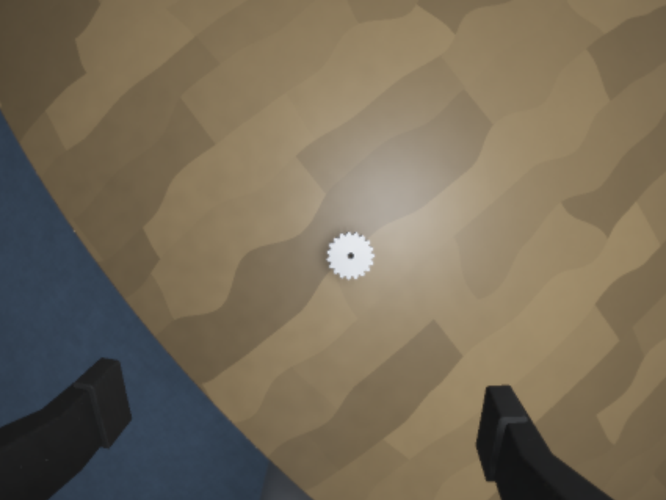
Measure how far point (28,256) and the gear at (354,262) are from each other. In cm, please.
roughly 107.7 cm

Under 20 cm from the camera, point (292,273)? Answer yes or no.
no

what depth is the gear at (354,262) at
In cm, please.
roughly 35.8 cm

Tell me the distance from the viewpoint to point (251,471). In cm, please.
roughly 108.9 cm

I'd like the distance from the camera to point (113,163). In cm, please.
roughly 37.1 cm

